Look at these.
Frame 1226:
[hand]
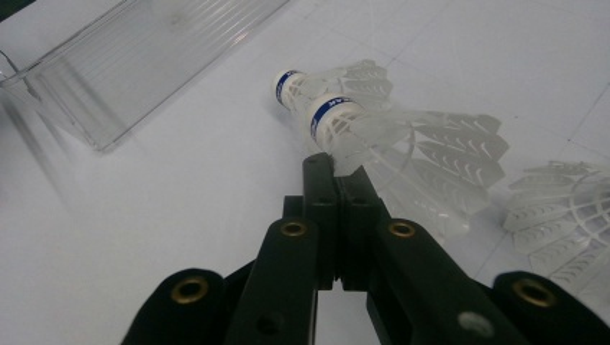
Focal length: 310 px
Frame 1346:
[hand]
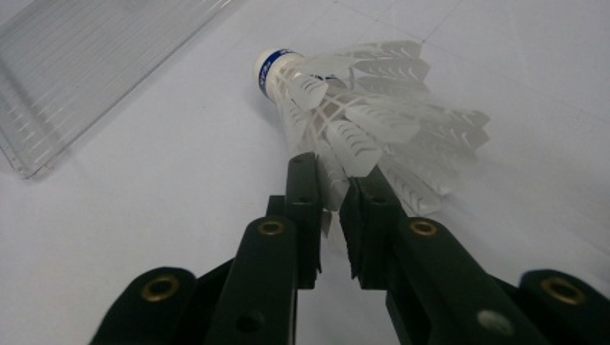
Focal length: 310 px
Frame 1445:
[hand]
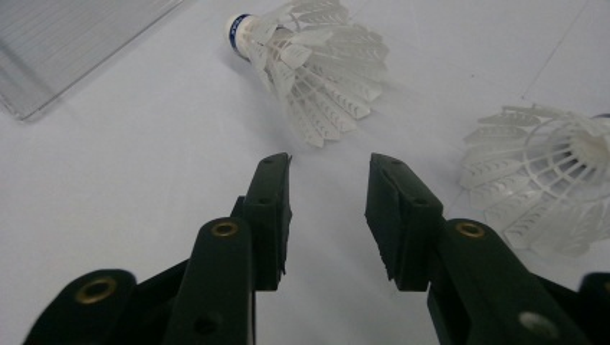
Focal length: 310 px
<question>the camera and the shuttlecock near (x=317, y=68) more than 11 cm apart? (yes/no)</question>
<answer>yes</answer>
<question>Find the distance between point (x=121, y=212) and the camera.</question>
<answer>About 17.3 cm from the camera.</answer>
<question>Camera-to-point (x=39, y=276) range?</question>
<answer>Depth: 16.2 cm.</answer>
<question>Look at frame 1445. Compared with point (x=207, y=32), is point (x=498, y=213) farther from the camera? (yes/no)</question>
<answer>no</answer>
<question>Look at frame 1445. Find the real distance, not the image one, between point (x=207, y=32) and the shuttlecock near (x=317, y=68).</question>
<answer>About 9.4 cm.</answer>
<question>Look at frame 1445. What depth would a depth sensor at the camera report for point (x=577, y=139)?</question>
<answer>16.0 cm or so.</answer>
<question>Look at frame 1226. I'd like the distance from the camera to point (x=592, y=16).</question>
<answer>21.9 cm, roughly.</answer>
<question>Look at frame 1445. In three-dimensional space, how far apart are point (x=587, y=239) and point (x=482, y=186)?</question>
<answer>Best guess: 4.8 cm.</answer>
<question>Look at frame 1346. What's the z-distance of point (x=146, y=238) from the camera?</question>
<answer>About 15.0 cm.</answer>
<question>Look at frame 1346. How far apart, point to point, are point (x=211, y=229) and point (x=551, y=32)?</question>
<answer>Around 18.9 cm, point to point.</answer>
